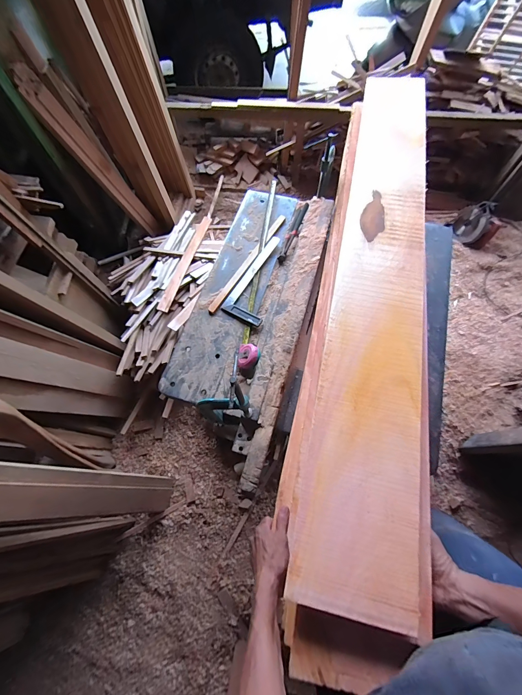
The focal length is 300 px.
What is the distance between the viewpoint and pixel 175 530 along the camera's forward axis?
1.219 m

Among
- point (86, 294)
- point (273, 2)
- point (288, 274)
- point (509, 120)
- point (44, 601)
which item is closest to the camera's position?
point (288, 274)

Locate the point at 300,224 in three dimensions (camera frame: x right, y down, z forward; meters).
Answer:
(0.127, -0.395, 0.955)

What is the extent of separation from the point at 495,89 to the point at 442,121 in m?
0.256

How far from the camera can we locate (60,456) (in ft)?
3.171

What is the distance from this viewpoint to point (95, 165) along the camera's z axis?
1.447 m

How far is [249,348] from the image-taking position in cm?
78.6

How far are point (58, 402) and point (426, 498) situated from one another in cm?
118.2

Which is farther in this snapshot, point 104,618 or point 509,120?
point 509,120

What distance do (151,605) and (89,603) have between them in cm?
21.7

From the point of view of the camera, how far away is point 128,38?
137.1 centimetres

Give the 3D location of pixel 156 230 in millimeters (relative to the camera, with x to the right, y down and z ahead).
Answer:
(-641, -722, 1828)

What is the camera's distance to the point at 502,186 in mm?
1799

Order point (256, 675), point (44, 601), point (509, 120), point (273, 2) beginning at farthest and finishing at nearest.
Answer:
point (273, 2) → point (509, 120) → point (44, 601) → point (256, 675)

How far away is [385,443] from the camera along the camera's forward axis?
54.4 centimetres

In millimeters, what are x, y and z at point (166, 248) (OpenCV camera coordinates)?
(-528, -557, 1671)

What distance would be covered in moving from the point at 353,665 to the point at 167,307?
4.183ft

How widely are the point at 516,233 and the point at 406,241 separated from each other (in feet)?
5.233

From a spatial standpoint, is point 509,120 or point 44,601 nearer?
point 44,601

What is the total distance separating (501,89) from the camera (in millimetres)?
1600

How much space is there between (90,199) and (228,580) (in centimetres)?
188.6

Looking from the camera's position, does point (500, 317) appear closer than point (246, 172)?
Yes

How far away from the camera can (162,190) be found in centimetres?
168.9
